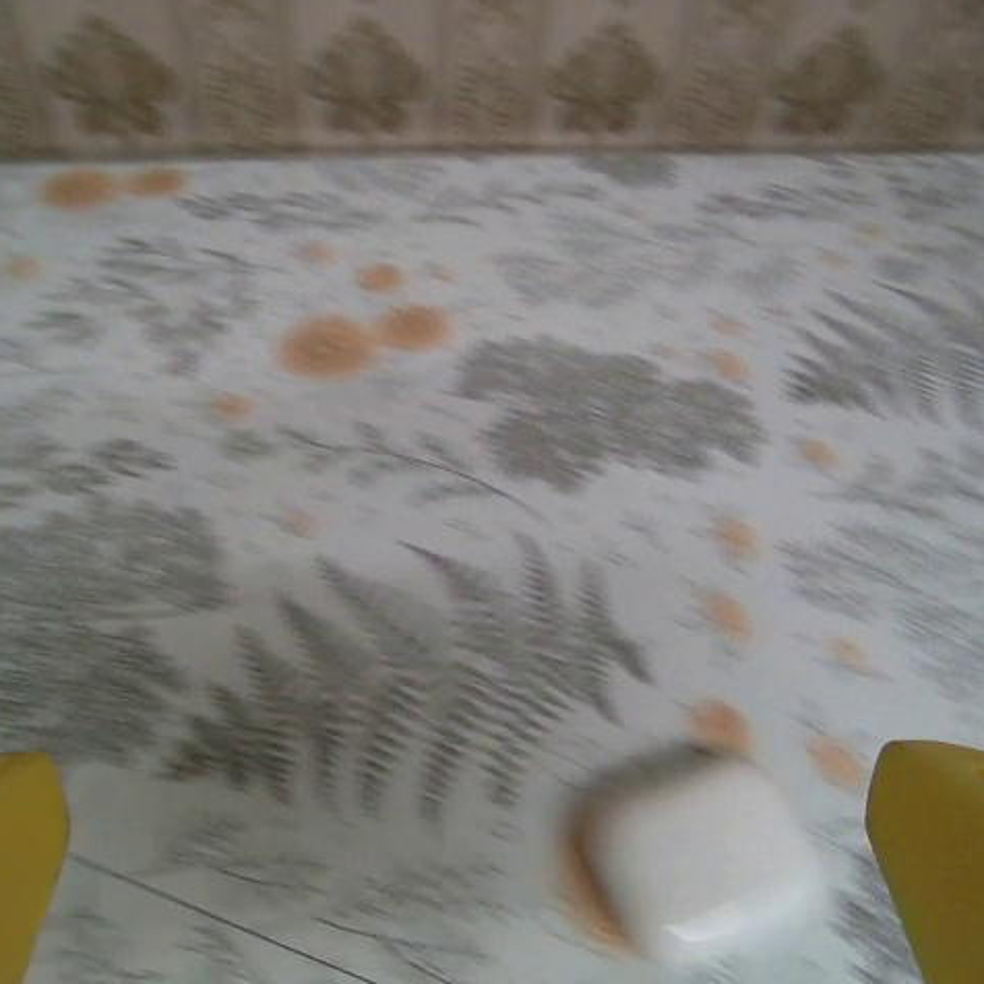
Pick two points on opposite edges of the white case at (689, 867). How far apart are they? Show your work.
Real span ≈ 5.7 cm
Edge pixels: (612, 906), (793, 816)
Apparent span = √((793 − 612)² + (906 − 816)²) = 202 px
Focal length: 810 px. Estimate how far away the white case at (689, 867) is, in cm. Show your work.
Distance = focal length × real span / apparent span = 810 × 5.7 / 202 = 22.9 cm
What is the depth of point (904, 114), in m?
0.51
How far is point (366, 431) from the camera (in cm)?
32.9
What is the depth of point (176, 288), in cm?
37.8
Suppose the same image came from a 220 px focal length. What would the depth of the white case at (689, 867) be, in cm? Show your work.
Distance = focal length × real span / apparent span = 220 × 5.7 / 202 = 6.2 cm
